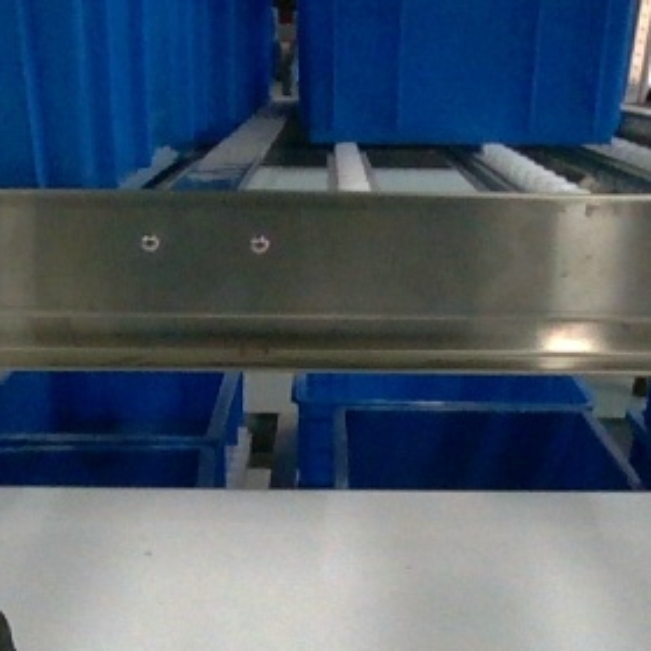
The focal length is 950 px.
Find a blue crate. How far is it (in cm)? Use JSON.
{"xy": [495, 52], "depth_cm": 91.3}
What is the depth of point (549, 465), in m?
1.250
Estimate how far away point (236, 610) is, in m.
0.498
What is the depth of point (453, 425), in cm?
122.6
